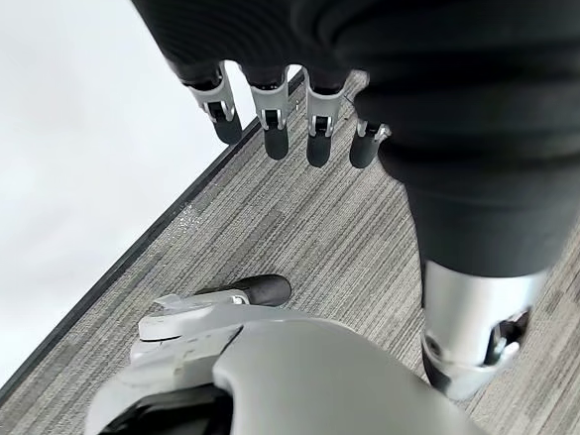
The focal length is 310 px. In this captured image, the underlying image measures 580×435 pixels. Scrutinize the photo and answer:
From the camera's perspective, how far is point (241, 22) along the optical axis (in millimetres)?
71

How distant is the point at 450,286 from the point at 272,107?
131 mm

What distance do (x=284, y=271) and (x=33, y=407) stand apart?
19.61 inches

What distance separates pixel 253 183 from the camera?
0.65 meters

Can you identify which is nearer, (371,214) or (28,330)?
(28,330)

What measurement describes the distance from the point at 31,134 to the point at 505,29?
39.5cm

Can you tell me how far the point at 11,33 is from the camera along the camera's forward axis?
0.844ft

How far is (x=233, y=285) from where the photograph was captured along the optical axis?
0.60 metres

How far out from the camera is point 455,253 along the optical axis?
0.06 metres

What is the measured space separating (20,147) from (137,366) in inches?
12.29

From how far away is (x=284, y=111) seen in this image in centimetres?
17.7

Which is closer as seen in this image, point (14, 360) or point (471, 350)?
point (471, 350)

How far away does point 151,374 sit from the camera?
0.337ft

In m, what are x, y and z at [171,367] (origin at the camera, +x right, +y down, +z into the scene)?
(-0.039, 0.049, 0.100)

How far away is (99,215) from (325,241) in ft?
1.31

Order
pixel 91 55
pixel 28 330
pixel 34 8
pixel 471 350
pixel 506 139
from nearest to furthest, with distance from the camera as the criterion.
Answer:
pixel 506 139, pixel 471 350, pixel 34 8, pixel 91 55, pixel 28 330

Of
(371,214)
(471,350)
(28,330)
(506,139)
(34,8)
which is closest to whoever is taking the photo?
(506,139)

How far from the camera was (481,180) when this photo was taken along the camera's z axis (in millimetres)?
52

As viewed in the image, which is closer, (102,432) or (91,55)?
(102,432)

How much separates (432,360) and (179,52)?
0.11 metres

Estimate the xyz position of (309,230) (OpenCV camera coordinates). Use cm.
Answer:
(4.2, 2.8, 64.7)

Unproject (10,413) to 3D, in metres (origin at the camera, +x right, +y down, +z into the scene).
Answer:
(-0.481, 0.339, 0.523)

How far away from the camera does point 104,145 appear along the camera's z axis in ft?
1.29
